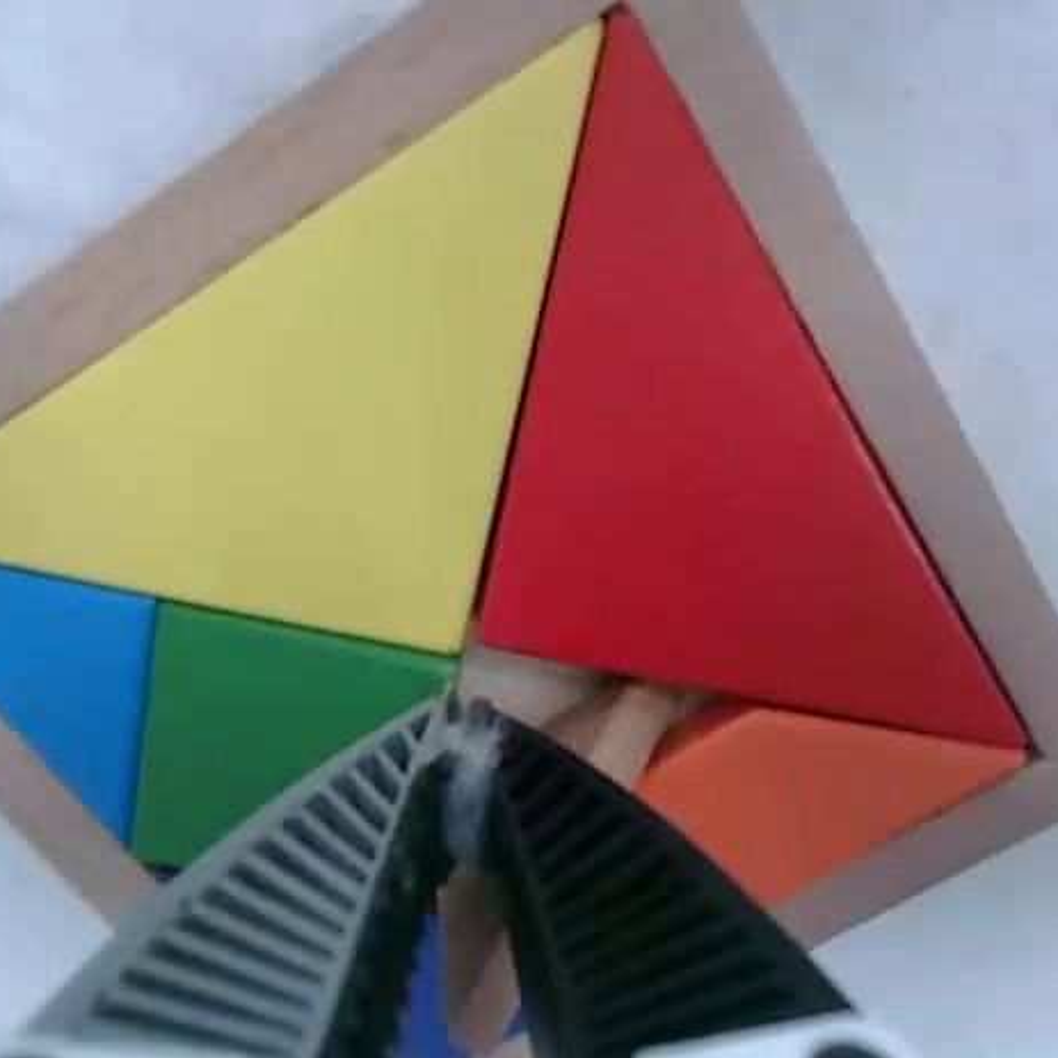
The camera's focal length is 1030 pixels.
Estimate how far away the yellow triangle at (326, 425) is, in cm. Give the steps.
True span ≈ 4.7 cm
Edge pixels: (224, 275), (464, 625)
Span in the image = sqrt((464 - 224)^2 + (625 - 275)^2) = 424 px
Distance from the camera = focal length * true span / span in the image = 1030 * 4.7 / 424 = 11.4 cm
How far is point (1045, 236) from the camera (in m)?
0.118
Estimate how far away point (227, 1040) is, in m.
0.080
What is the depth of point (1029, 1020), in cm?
14.8
